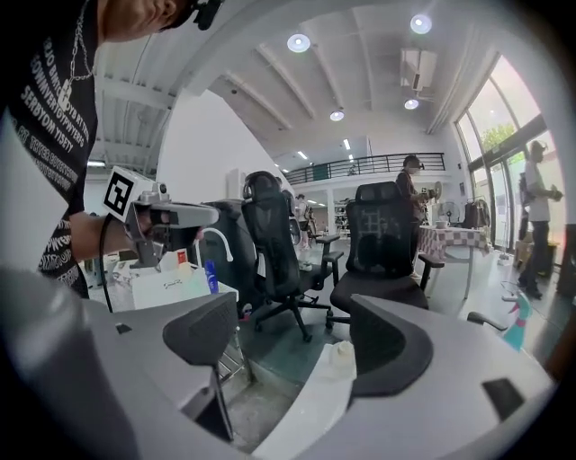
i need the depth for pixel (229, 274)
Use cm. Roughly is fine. 103 cm
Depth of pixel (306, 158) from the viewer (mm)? 6553 mm
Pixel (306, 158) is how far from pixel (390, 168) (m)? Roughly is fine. 4.01 m
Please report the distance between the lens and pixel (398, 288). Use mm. 627 mm
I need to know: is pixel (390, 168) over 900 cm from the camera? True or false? False
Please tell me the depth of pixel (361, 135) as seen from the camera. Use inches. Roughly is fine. 203 in
